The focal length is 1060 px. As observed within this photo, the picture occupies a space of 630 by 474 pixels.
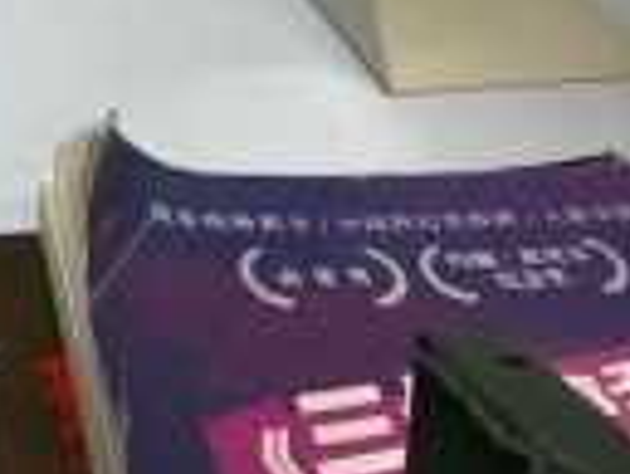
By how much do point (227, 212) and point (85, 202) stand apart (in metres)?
0.028

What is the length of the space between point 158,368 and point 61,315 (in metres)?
0.025

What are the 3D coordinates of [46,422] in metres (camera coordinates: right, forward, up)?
(-0.042, 0.160, -0.029)

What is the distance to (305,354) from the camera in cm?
17.0

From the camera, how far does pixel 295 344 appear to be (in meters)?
0.171

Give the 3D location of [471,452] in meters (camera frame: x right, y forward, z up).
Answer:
(0.013, 0.091, -0.018)

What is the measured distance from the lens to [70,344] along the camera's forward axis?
0.165 m

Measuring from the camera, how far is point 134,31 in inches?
10.43

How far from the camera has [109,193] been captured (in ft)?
0.585

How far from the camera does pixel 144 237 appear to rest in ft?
0.580

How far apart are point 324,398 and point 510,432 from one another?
3.09 inches

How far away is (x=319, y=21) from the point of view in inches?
11.27

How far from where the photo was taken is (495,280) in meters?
0.196

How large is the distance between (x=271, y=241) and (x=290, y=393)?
0.114ft

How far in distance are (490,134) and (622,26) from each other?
0.076m

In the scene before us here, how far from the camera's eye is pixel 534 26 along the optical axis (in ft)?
1.004

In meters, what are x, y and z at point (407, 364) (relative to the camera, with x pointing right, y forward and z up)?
(0.014, 0.176, -0.021)
